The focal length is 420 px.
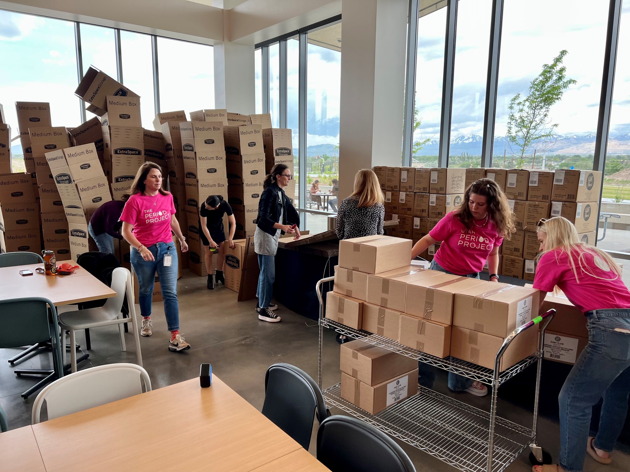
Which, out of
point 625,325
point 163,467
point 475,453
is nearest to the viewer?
point 163,467

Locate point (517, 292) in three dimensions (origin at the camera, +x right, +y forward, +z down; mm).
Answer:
(1009, 2111, 284)

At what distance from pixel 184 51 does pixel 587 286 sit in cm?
809

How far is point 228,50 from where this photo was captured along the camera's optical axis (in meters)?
8.05

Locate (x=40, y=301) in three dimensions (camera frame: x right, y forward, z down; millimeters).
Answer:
(-1676, 2596, 402)

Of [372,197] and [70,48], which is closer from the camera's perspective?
[372,197]

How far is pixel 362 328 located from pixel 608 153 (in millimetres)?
3124

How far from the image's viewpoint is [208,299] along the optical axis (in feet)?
17.0

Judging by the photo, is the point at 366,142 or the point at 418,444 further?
the point at 366,142

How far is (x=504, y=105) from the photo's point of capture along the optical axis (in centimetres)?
461

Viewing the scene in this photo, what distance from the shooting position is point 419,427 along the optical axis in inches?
102

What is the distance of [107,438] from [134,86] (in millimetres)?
7405

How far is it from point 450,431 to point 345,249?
4.11 ft

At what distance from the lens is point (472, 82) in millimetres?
4883

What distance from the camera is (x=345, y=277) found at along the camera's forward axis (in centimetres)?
256

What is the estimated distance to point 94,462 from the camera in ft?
4.20

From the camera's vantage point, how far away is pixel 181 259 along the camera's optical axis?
644 centimetres

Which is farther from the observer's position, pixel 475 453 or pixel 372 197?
pixel 372 197

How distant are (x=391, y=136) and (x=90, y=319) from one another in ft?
13.1

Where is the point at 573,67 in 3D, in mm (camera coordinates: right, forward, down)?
(2474, 4059, -1611)

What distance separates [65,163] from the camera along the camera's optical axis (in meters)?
5.29

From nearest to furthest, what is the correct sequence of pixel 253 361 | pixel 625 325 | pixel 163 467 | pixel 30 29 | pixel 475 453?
pixel 163 467 → pixel 625 325 → pixel 475 453 → pixel 253 361 → pixel 30 29

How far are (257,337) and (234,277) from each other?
1571 mm
